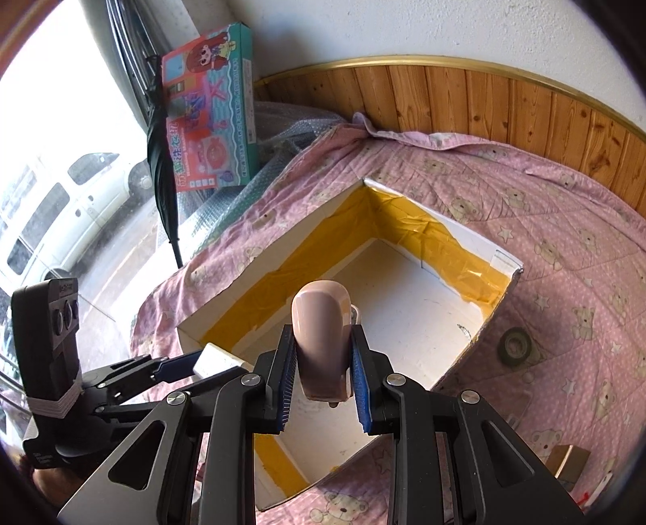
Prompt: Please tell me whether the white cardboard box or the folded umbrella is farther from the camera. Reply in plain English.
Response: The folded umbrella is more distant.

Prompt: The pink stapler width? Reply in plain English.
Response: Maybe 24 millimetres.

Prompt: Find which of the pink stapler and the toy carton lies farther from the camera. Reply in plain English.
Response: The farther one is the toy carton.

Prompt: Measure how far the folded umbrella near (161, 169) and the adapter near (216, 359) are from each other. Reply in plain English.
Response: 561 millimetres

